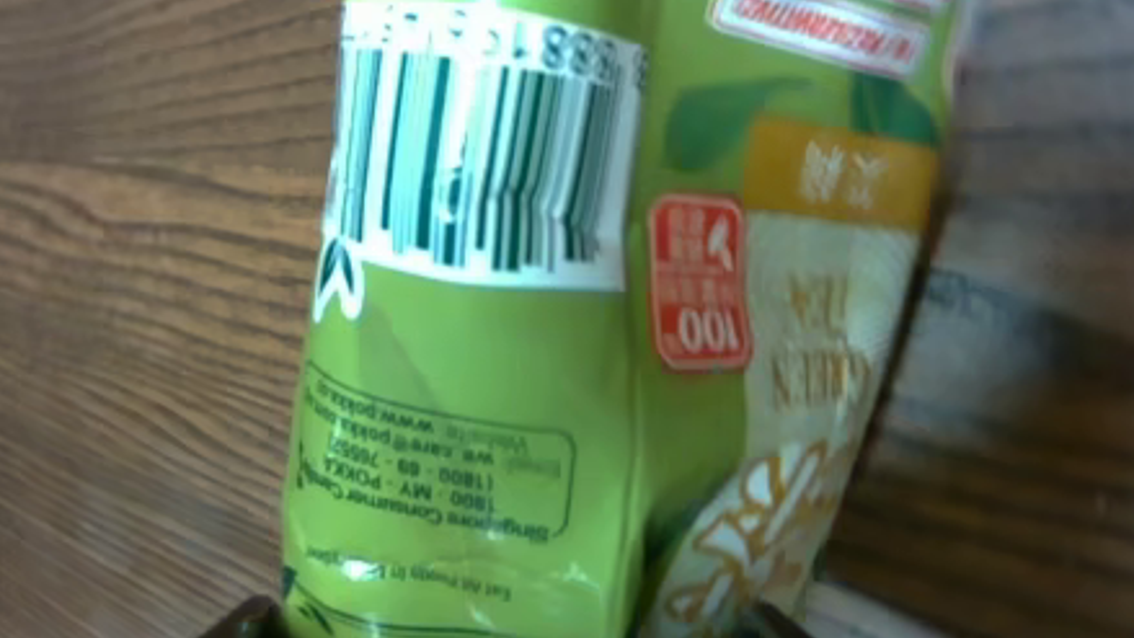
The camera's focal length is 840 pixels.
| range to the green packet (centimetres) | 7.6 |
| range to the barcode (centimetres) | 6.8 |
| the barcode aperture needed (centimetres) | 2.6 |
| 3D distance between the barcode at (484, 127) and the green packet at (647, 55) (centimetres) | 1.9 |
